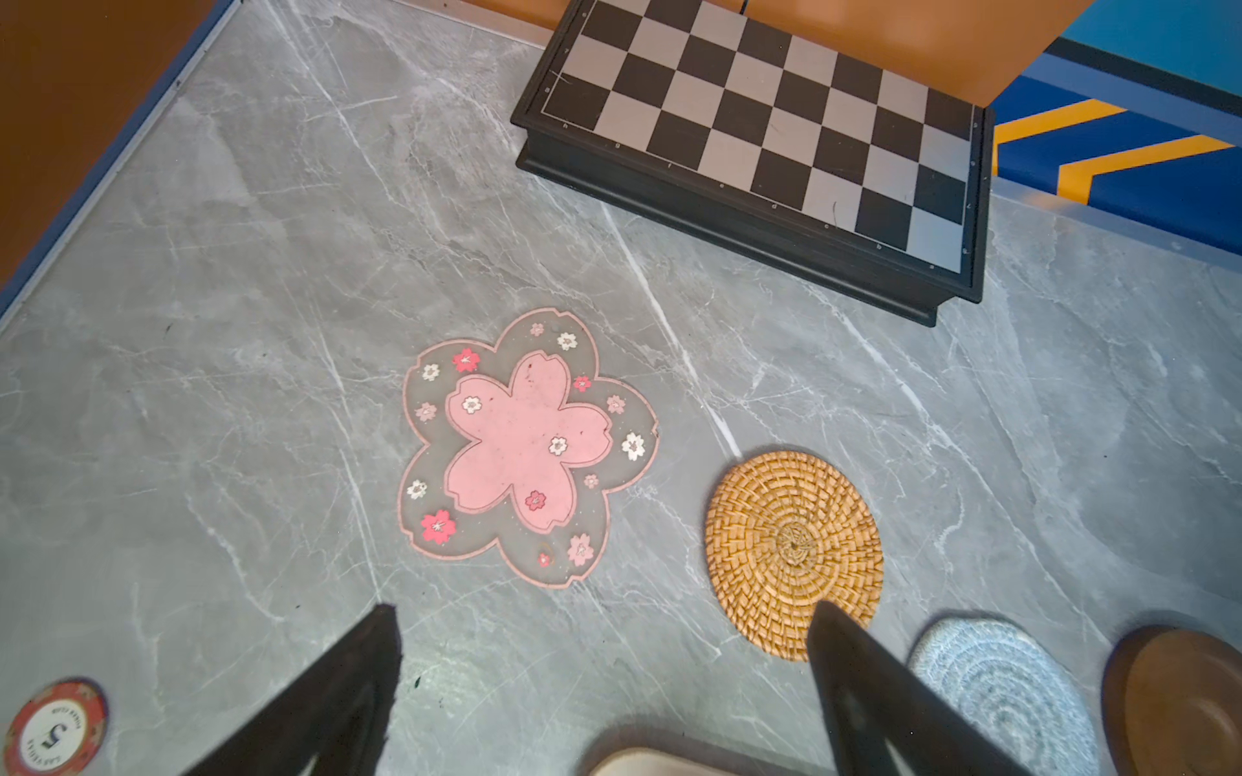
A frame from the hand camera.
Prompt: distance from the light-blue crochet coaster near 980,664 to the round rattan coaster near 795,551? No need to be exact.
Response: 12 cm

Prompt: Can you estimate how wide the pink-blossom coaster near 537,434 actually is? No need to be exact.
Response: 15 cm

Prompt: What's the distance from my viewpoint to the pink-blossom coaster near 537,434? No need to be exact.
Response: 26 cm

Prompt: Depth to the round rattan coaster near 795,551, please. No need to be exact.
Response: 25 cm

